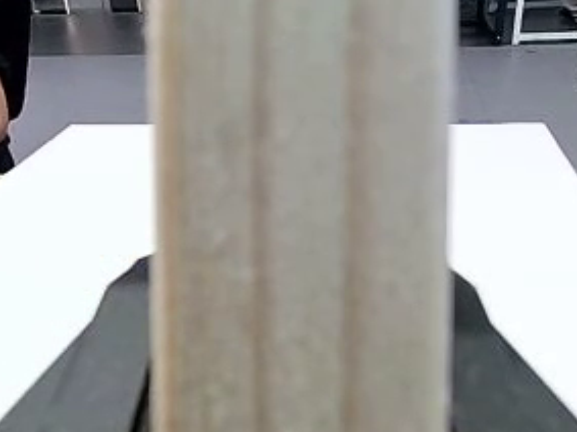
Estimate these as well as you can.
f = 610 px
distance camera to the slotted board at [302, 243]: 52 millimetres
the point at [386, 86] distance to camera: 51 millimetres
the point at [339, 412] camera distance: 53 millimetres
